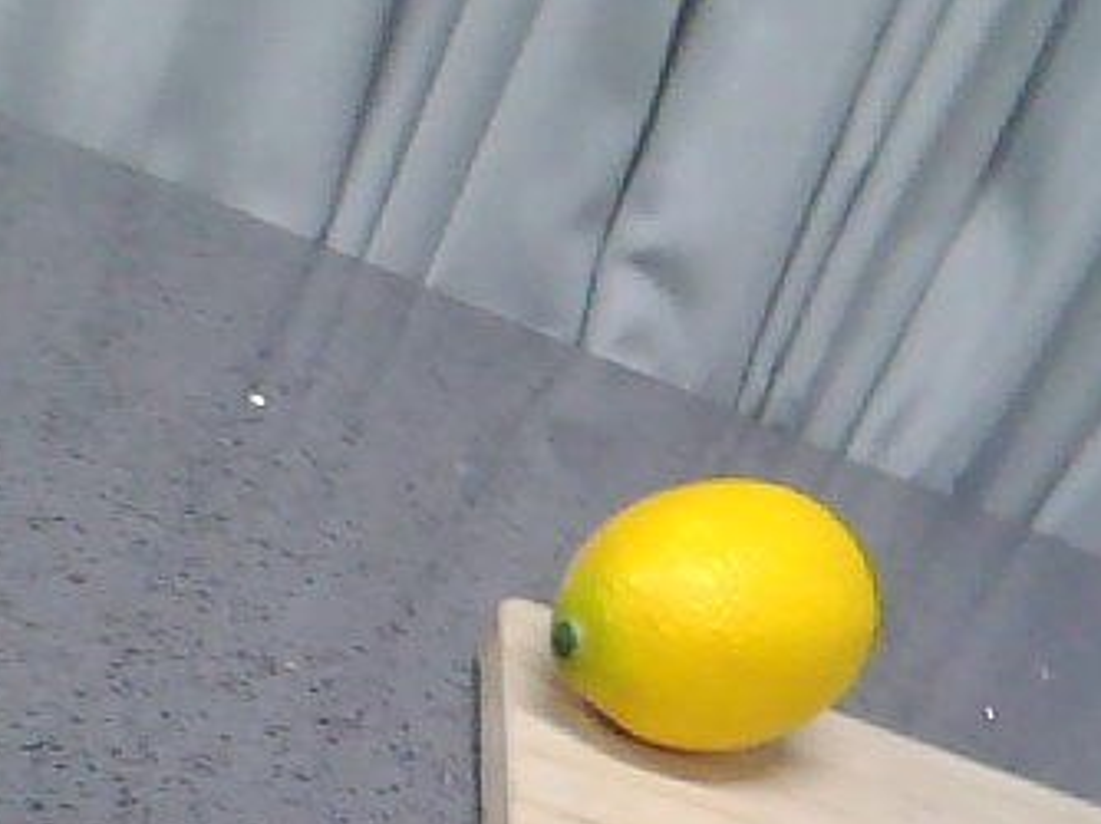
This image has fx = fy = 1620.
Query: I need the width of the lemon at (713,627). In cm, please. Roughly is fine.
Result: 8 cm or so.
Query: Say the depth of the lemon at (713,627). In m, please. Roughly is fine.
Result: Estimated at 0.37 m.
